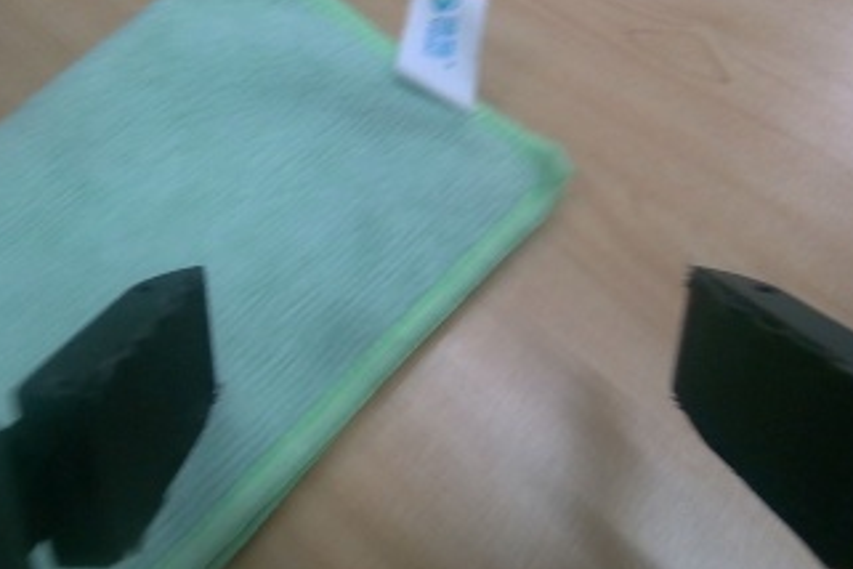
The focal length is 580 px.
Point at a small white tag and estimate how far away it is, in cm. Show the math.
Location: (442, 35)
Edges: (401, 43), (475, 52)
Apparent size = sqrt((475 - 401)^2 + (52 - 43)^2) = 75 px
Physical size ≈ 1.9 cm
Distance from the camera = focal length * physical size / apparent size = 580 * 1.9 / 75 = 14.7 cm
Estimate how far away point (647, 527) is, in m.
0.114
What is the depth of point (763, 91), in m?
0.159
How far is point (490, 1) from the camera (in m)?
0.179
